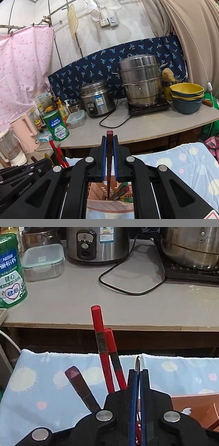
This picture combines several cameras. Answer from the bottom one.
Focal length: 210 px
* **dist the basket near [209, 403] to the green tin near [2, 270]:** 20.7in
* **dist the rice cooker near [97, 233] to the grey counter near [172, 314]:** 14.1in
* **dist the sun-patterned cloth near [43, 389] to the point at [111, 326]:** 8.4in
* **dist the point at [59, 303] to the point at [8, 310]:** 6.0in
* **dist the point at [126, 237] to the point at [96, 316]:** 24.8in
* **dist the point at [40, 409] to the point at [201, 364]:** 13.3in
